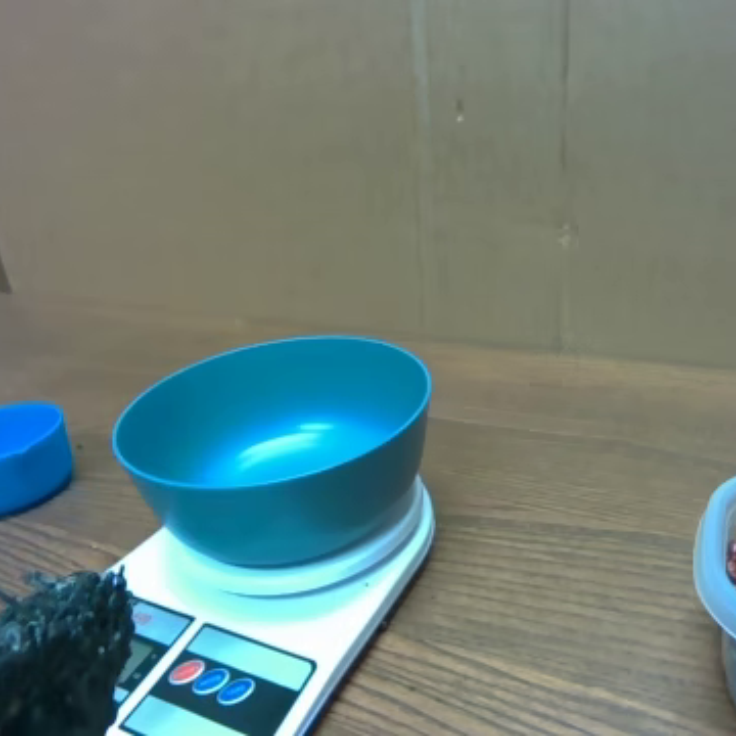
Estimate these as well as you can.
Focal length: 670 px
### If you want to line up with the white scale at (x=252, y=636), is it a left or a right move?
left

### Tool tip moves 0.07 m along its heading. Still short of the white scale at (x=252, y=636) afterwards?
yes

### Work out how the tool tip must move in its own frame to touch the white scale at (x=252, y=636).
left 0.098 m; down 0.174 m; forward 0.157 m

